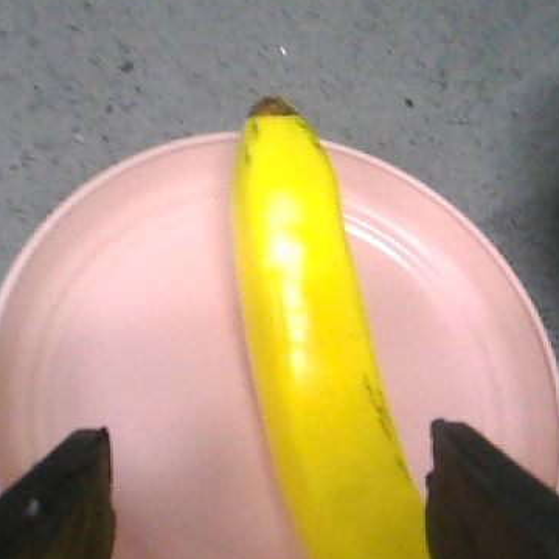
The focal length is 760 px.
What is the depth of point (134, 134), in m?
0.303
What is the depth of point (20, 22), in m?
0.311
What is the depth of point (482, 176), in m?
0.340
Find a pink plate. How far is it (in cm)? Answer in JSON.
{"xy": [98, 376], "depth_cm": 25.4}
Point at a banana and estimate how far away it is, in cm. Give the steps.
Position in the image: (315, 407)
Edge pixels: (262, 421), (384, 388)
Size in the image = sqrt((384 - 262)^2 + (421 - 388)^2) = 126 px
Real size: about 3.8 cm
Depth = focal length * real size / size in the image = 760 * 3.8 / 126 = 22.9 cm
